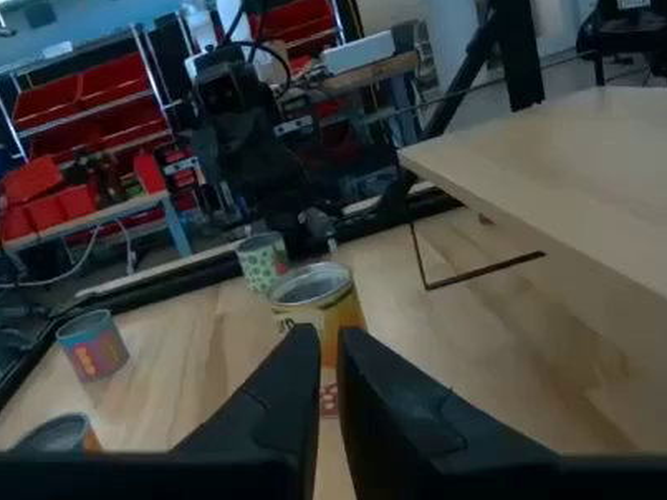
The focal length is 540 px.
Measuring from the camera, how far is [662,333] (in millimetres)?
193

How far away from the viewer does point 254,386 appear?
0.075 m

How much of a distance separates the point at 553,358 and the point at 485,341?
0.189 feet

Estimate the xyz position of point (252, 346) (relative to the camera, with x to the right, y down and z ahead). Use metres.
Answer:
(-0.086, 0.101, 0.554)

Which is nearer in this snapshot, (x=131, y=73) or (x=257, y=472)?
(x=257, y=472)

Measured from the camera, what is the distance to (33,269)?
10.911 feet

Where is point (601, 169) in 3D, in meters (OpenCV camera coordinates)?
(0.152, -0.046, 0.319)

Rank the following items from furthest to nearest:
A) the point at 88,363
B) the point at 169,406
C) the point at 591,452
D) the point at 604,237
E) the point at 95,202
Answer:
1. the point at 95,202
2. the point at 88,363
3. the point at 169,406
4. the point at 591,452
5. the point at 604,237

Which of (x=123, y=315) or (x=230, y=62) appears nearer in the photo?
(x=230, y=62)

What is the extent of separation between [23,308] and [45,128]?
126.4cm

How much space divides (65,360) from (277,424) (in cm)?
69.5

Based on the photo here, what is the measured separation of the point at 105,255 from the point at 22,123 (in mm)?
1104

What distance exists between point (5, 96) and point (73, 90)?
0.836 m

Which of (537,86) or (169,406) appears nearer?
(169,406)

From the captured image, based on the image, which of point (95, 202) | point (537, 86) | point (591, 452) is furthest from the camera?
point (95, 202)

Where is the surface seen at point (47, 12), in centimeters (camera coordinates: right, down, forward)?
(-233.4, -193.8, 419.3)

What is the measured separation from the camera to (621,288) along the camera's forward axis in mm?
215

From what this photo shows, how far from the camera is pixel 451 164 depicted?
413mm

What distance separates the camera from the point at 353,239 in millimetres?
779

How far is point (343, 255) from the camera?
732 mm

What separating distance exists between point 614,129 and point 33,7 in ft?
16.316

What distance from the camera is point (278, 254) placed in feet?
2.254

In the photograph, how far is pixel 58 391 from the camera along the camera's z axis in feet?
1.906
